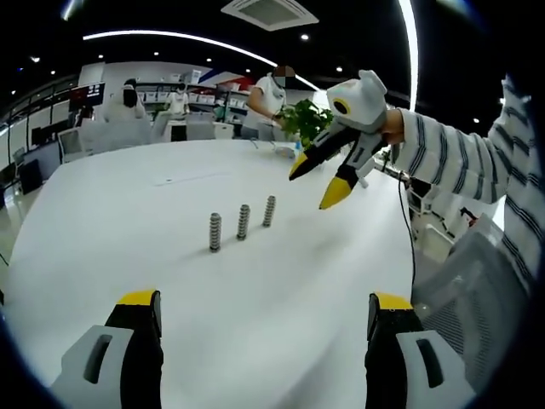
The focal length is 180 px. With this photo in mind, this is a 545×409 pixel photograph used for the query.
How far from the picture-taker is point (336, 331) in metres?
0.163

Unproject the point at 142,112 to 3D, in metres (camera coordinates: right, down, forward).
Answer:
(-1.634, -1.289, 1.648)

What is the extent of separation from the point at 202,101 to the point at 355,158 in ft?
20.392

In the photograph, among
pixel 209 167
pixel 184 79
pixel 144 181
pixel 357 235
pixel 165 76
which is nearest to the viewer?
pixel 357 235

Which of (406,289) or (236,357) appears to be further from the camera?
(406,289)

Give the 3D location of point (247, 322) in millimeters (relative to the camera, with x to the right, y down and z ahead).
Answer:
(-22, 116, 163)

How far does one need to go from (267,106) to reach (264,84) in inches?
8.58

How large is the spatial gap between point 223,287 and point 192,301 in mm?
43

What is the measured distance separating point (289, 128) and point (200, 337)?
2.904 ft

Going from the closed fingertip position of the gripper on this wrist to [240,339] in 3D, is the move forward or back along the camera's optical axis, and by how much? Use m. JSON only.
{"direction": "forward", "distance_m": 0.028}

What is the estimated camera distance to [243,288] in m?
0.203

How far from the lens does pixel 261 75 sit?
5132mm

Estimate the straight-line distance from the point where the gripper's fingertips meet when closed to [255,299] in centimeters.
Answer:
9.0

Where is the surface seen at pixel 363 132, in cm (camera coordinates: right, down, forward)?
(13.2, -11.1, 20.9)

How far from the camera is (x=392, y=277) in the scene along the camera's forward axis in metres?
0.255

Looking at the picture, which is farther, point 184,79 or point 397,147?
point 184,79

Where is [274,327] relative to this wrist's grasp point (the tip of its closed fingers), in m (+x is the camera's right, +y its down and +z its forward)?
(0.003, 0.064, 0.048)

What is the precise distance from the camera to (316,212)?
0.423 meters

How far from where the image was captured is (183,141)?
957 mm

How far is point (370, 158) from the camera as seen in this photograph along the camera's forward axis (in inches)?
7.99

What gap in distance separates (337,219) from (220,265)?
0.303 metres

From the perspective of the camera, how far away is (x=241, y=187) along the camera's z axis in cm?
47.4

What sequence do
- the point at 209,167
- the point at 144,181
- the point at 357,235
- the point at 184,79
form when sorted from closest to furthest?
the point at 357,235
the point at 144,181
the point at 209,167
the point at 184,79

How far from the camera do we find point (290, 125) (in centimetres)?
79.9

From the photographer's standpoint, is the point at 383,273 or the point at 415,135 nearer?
the point at 415,135

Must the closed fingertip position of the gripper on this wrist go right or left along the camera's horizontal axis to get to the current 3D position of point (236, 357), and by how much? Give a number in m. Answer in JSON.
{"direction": "left", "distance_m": 0.034}

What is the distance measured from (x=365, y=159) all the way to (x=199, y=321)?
273 millimetres
